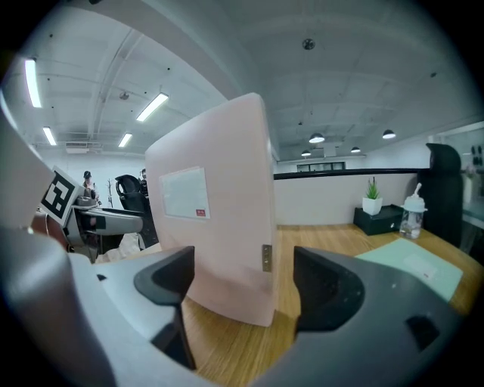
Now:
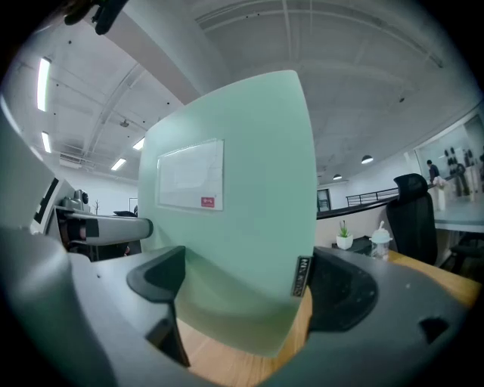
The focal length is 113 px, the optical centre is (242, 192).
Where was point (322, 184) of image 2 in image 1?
[338, 155]
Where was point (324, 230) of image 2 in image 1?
[348, 190]
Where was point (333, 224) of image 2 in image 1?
[360, 182]
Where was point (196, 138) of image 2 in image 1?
moved
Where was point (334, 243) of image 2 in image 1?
[359, 208]
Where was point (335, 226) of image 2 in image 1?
[362, 184]
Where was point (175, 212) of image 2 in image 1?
moved
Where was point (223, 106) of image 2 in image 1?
moved
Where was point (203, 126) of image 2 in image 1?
moved
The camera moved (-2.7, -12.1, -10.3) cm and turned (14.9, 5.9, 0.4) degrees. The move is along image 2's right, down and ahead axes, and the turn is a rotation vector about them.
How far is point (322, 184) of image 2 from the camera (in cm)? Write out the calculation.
In image 1: (338, 155)
Lens distortion: too large to triangulate
Depth by eye ≈ 516.7 cm
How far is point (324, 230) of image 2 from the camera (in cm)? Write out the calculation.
In image 1: (348, 190)
Lens distortion: too large to triangulate
Depth by eye ≈ 55.5 cm
